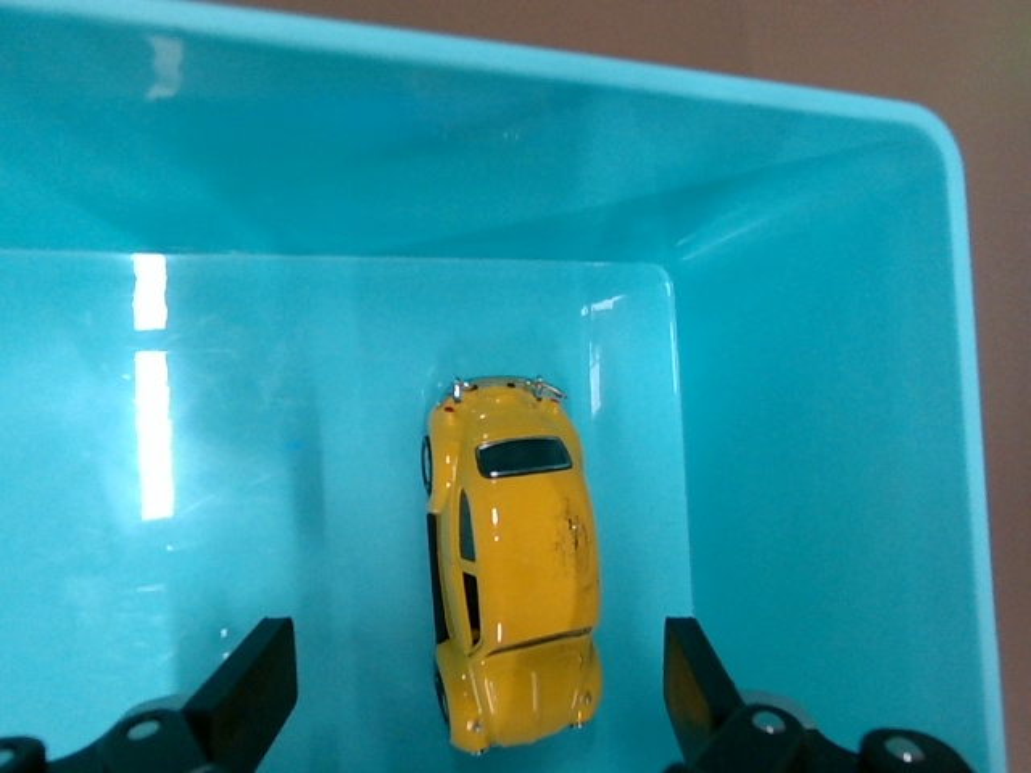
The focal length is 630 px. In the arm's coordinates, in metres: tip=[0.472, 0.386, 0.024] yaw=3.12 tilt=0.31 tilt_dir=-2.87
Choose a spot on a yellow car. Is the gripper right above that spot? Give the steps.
Yellow car: pixel (513, 548)
Going straight down, the gripper lands at: (481, 629)
Offset right in the image ≈ 0.007 m
Offset up in the image ≈ 0.023 m
Image right, in the arm's axes = (cos(yaw), sin(yaw)) = (cos(3.12), sin(3.12)) = (-1.000, 0.022)
Image up, in the arm's axes = (-sin(yaw), cos(yaw)) = (-0.022, -1.000)
Move = offset right × image right + offset up × image up = 0.007 × (-1.000, 0.022) + 0.023 × (-0.022, -1.000) = (-0.008, -0.023) m
Goal = tip + move = (0.472, 0.386) + (-0.008, -0.023) = (0.464, 0.363) m
Length of the move = √((-0.008)² + (-0.023)²) = 0.024 m
Lined up (within 0.02 m)? 0.024 ≥ 0.02, so no
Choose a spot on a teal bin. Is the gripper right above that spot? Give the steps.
Teal bin: pixel (281, 224)
Going straight down, the gripper lands at: (481, 629)
Offset right in the image ≈ -0.048 m
Offset up in the image ≈ 0.106 m
Image right, in the arm's axes = (cos(yaw), sin(yaw)) = (cos(3.12), sin(3.12)) = (-1.000, 0.022)
Image up, in the arm's axes = (-sin(yaw), cos(yaw)) = (-0.022, -1.000)
Move = offset right × image right + offset up × image up = -0.048 × (-1.000, 0.022) + 0.106 × (-0.022, -1.000) = (0.046, -0.107) m
Goal = tip + move = (0.472, 0.386) + (0.046, -0.107) = (0.518, 0.279) m
Length of the move = √(0.046² + (-0.107)²) = 0.116 m
Lined up (within 0.02 m)? 0.116 ≥ 0.02, so no
